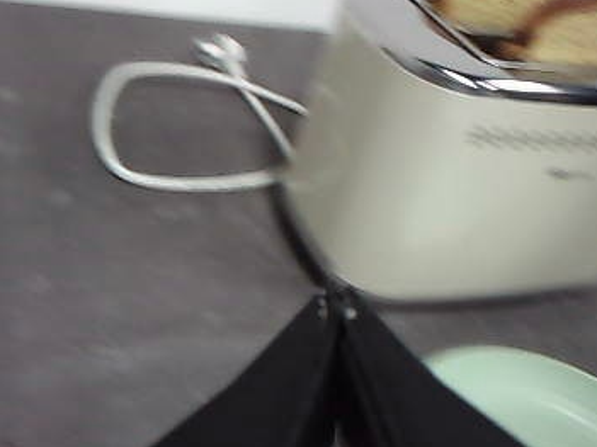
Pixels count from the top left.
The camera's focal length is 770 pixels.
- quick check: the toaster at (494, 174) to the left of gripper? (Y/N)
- N
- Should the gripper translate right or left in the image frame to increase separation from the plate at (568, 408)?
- Left
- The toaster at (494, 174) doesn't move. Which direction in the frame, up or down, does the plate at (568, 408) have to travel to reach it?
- Up
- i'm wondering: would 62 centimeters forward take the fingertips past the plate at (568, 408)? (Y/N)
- Y
